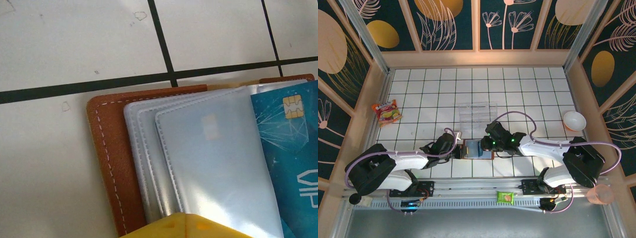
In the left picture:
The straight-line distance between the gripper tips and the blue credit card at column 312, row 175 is 7.1 cm.
